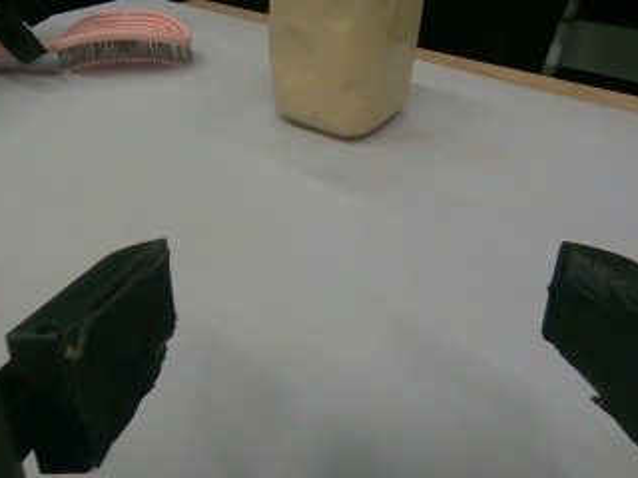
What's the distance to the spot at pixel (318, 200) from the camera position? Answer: Seen from the camera, the spot at pixel (318, 200) lies at a depth of 249 mm.
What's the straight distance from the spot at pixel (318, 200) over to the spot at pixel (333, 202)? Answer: The direct distance between the spot at pixel (318, 200) and the spot at pixel (333, 202) works out to 9 mm.
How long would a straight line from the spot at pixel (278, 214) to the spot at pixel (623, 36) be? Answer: The segment joining the spot at pixel (278, 214) and the spot at pixel (623, 36) has a length of 1595 mm.
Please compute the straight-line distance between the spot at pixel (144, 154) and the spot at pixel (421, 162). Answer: The spot at pixel (421, 162) lies at a distance from the spot at pixel (144, 154) of about 182 mm.
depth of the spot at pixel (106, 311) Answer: From the lens, the spot at pixel (106, 311) is about 65 mm away.
